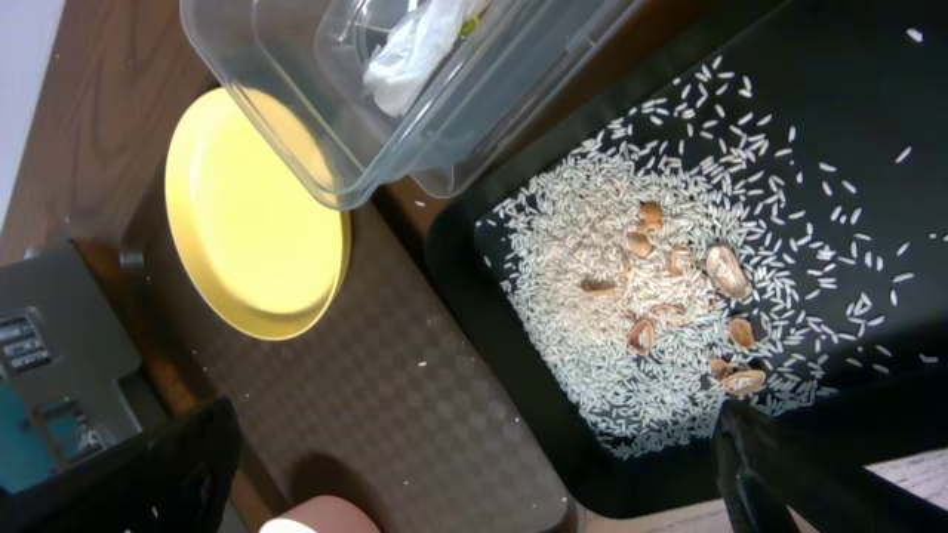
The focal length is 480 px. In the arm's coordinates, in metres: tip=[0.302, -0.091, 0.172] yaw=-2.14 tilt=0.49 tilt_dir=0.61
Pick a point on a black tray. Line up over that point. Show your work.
Black tray: at (821, 39)
Where the gripper would land: (622, 256)
Offset right in the image ≈ 0.072 m
Offset up in the image ≈ 0.099 m
Image right, in the arm's axes = (cos(yaw), sin(yaw)) = (cos(-2.14), sin(-2.14)) = (-0.539, -0.842)
Image up, in the arm's axes = (-sin(yaw), cos(yaw)) = (0.842, -0.539)
Move = offset right × image right + offset up × image up = 0.072 × (-0.539, -0.842) + 0.099 × (0.842, -0.539) = (0.045, -0.114) m
Goal = tip + move = (0.302, -0.091) + (0.045, -0.114) = (0.347, -0.205) m
Distance to move = √(0.045² + (-0.114)²) = 0.123 m
Lined up before moving (within 0.02 m)? 0.123 ≥ 0.02, so no
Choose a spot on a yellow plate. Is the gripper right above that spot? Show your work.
Yellow plate: at (261, 242)
Where the gripper would land: (622, 256)
Offset right in the image ≈ -0.271 m
Offset up in the image ≈ -0.019 m, after correcting for the viewing angle (in raw pixels, the point is above the landing spot)
Image right, in the arm's axes = (cos(yaw), sin(yaw)) = (cos(-2.14), sin(-2.14)) = (-0.539, -0.842)
Image up, in the arm's axes = (-sin(yaw), cos(yaw)) = (0.842, -0.539)
Move = offset right × image right + offset up × image up = -0.271 × (-0.539, -0.842) + (-0.019) × (0.842, -0.539) = (0.130, 0.238) m
Goal = tip + move = (0.302, -0.091) + (0.130, 0.238) = (0.432, 0.147) m
Distance to move = √(0.130² + 0.238²) = 0.271 m
Lined up (within 0.02 m)? 0.271 ≥ 0.02, so no
